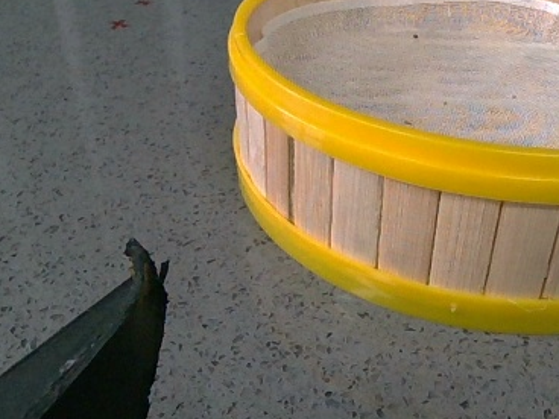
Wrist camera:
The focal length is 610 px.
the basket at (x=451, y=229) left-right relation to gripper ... right
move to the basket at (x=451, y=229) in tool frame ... right: 1.9 cm; down: 3.8 cm; forward: 6.8 cm
